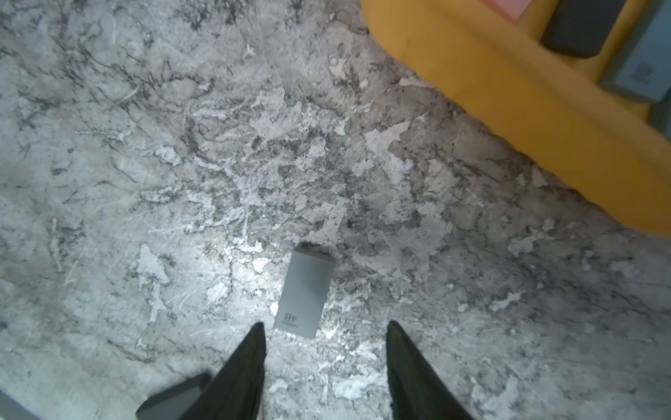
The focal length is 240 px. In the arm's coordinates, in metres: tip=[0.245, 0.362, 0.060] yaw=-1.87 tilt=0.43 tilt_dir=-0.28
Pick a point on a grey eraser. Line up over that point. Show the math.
Grey eraser: at (306, 285)
Where the gripper would land: (329, 297)
Gap right in the picture ≈ -0.013 m
Gap up in the picture ≈ 0.007 m
Picture right, in the arm's axes = (cos(yaw), sin(yaw)) = (cos(-1.87), sin(-1.87)) = (-0.295, -0.956)
Picture up, in the arm's axes = (-sin(yaw), cos(yaw)) = (0.956, -0.295)
Move = gap right × picture right + gap up × picture up = -0.013 × (-0.295, -0.956) + 0.007 × (0.956, -0.295) = (0.011, 0.010) m
Target = tip + move = (0.245, 0.362) + (0.011, 0.010) = (0.256, 0.372) m
Length of the move = √(0.011² + 0.010²) = 0.015 m
Lined up before the move (within 0.02 m)? 0.015 < 0.02, so yes
